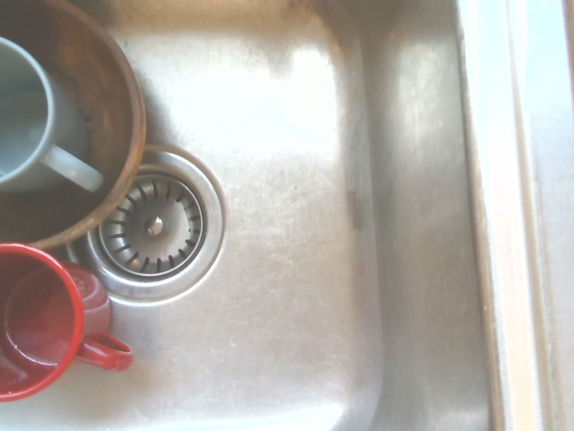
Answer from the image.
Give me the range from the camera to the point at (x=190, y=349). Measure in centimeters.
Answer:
19.9 centimeters.
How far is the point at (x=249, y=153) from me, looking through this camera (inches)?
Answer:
8.0 inches.
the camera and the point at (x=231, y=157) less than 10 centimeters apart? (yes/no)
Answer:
No.
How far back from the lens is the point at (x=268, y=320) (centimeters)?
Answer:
19.9 centimeters.
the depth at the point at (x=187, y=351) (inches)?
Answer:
7.8 inches.
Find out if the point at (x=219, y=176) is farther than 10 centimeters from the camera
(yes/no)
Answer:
Yes.
